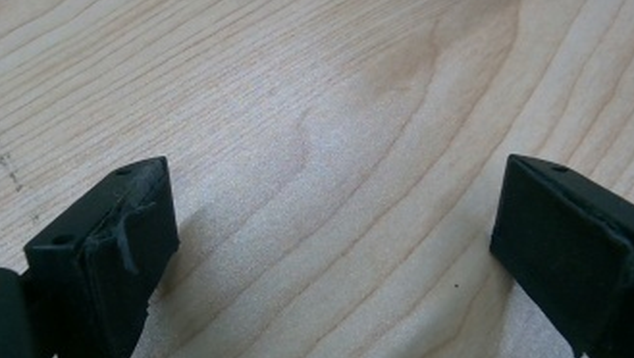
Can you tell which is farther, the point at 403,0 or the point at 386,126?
the point at 403,0

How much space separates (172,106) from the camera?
0.418ft

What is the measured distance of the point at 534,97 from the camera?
0.425 feet

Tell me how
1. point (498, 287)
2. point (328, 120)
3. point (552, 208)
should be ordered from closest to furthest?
point (552, 208), point (498, 287), point (328, 120)

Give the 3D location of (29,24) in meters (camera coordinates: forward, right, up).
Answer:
(0.141, -0.098, 0.053)

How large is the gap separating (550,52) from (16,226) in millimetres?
168

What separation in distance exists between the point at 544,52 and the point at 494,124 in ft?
0.111

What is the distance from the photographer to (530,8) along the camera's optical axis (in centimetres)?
14.5

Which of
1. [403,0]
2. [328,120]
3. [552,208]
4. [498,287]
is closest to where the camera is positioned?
[552,208]

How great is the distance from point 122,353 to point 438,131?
0.322 ft

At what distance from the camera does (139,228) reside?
3.06 inches

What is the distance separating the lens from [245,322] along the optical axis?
10.1cm

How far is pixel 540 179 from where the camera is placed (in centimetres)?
8.1

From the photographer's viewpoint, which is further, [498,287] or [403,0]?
[403,0]

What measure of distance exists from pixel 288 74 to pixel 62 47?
0.076 m

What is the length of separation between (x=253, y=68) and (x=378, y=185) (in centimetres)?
5.5

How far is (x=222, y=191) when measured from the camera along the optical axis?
11.6 cm

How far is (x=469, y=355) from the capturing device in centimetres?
9.8

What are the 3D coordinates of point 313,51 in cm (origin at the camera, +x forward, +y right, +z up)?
(13.6, -0.1, 4.1)

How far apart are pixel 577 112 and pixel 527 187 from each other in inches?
2.38

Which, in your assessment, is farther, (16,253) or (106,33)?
(106,33)

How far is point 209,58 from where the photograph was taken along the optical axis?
13.5cm

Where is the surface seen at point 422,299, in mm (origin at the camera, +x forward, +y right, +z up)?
(104, 26, -30)
